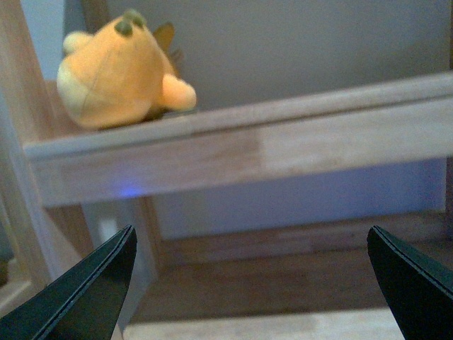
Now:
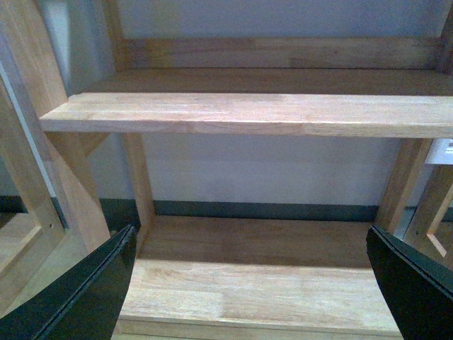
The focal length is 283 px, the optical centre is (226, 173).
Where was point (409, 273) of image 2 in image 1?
on the gripper
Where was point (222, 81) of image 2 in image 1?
[255, 290]
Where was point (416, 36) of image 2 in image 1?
[422, 212]
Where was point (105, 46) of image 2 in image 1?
[149, 258]
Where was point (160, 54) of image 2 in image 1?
[195, 254]
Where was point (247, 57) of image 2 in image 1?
[272, 249]
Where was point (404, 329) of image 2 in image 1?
on the gripper
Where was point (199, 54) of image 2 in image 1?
[229, 251]
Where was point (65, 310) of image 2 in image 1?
on the gripper
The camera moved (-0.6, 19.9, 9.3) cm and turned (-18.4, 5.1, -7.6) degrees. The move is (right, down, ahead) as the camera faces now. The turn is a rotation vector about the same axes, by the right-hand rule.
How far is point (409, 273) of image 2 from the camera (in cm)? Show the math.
In image 1: it moves with the camera, so can't triangulate
Depth by eye: about 7.8 cm
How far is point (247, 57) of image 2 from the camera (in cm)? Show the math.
In image 1: (272, 249)
Lens distortion: small
With the camera's turn undone = (272, 249) rotated by (18.4, -5.1, 7.6) degrees = (241, 160)
Disparity in y = 160 - 57 = 103 px
Pixels from centre = 160 - 173 = -13 px
Depth = (focal length * move down - pixels from centre * move ahead) / disparity = (283 * 19.9 - (-13) * 9.3) / 103 = (5631.7 - (-120.9)) / 103 = 5752.6 / 103 = 55.9 cm
